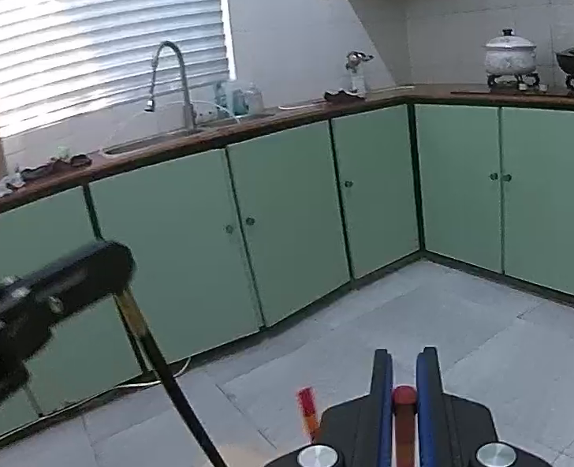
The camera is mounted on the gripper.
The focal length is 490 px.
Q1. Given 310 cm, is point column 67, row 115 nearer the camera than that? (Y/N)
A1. Y

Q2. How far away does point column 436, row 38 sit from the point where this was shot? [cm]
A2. roughly 242.2 cm

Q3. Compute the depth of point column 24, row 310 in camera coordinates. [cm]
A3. roughly 13.5 cm

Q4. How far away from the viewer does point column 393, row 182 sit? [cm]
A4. roughly 206.8 cm

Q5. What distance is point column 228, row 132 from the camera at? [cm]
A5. roughly 160.5 cm

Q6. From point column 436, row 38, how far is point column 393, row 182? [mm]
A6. roughly 985 mm

